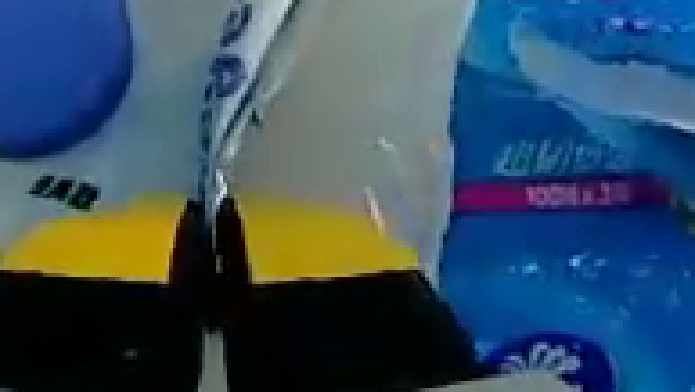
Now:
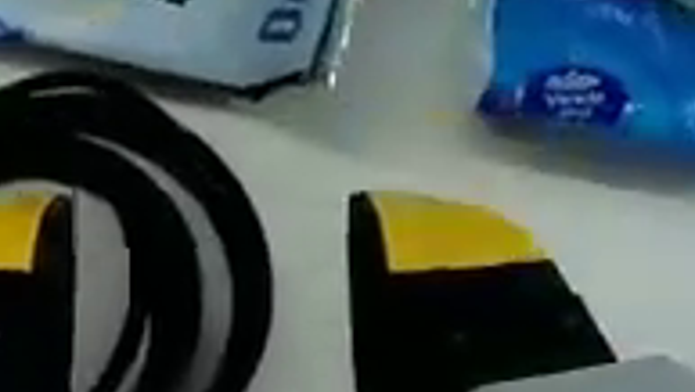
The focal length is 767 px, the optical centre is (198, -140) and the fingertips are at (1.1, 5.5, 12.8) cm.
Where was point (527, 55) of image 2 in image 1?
[473, 323]
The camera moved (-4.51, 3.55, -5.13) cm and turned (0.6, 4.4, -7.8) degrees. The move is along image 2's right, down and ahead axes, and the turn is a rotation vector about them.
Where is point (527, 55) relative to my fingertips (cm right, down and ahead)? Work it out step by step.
Same point in image 1: (473, 323)
Lens distortion: too large to triangulate
Estimated depth ≈ 14.9 cm
Right of the camera ≈ 7.0 cm
Down from the camera ≈ 4.2 cm
From the fingertips = (right, down, depth) - fingertips = (7.0, 4.2, 14.9) - (1.1, 5.5, 12.8) = (5.9, -1.3, 2.1) cm
Would the fingertips close on that exact spot? no
